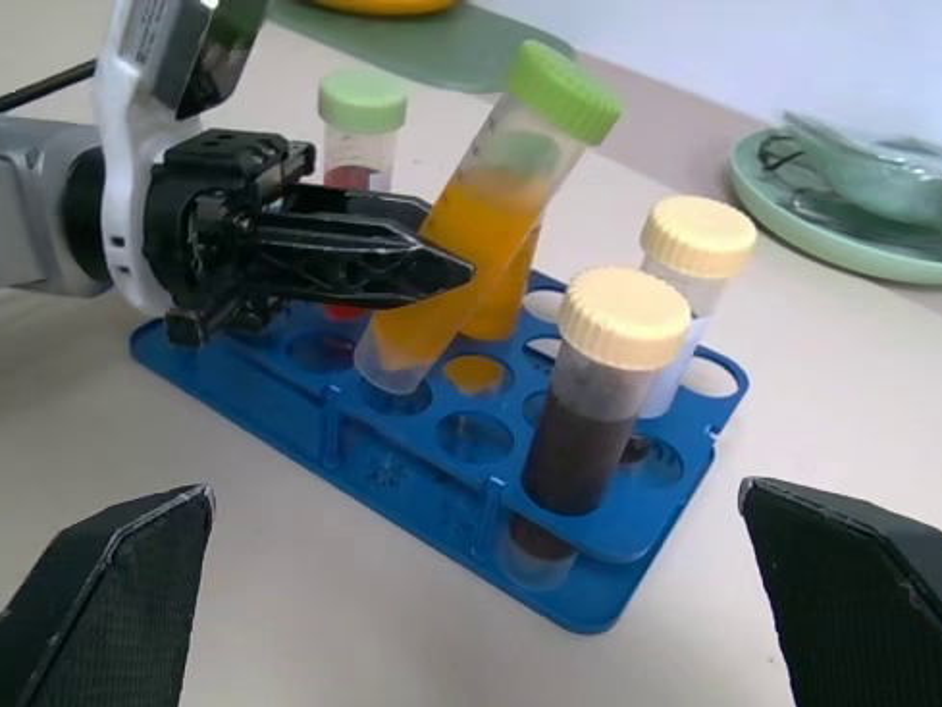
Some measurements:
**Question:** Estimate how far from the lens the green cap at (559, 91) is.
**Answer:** Roughly 207 mm.

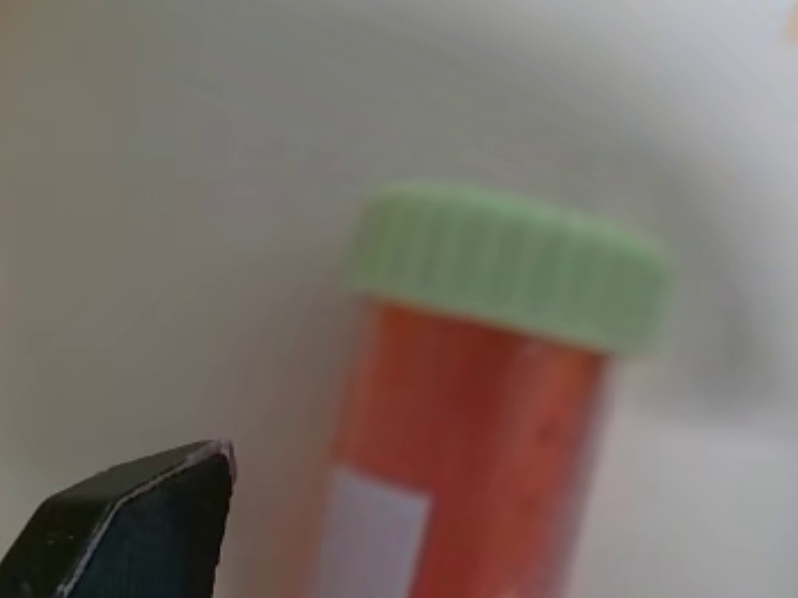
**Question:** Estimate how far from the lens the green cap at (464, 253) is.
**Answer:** Roughly 95 mm.

